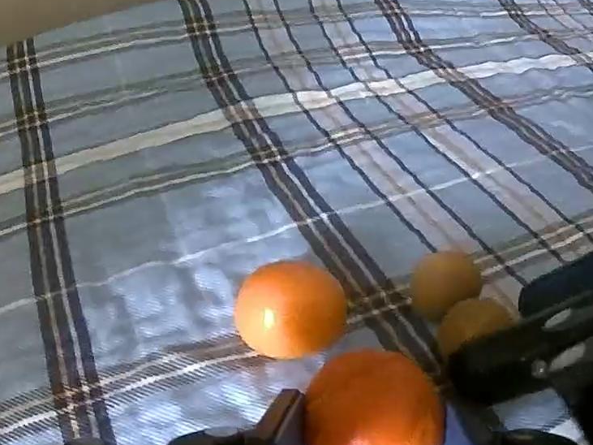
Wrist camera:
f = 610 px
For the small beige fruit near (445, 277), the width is 24 millimetres.
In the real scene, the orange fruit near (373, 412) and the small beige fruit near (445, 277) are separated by 72 millimetres, point to point.
